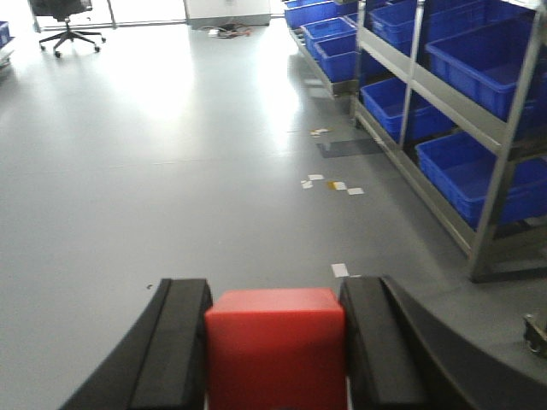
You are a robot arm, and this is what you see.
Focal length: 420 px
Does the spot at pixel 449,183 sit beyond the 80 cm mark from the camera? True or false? True
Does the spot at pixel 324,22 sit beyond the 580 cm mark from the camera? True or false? False
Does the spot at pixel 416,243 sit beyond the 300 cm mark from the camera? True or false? False
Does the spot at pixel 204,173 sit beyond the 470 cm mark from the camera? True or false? False
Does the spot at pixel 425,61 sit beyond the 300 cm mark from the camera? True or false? False
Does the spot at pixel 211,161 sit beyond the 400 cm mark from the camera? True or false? False
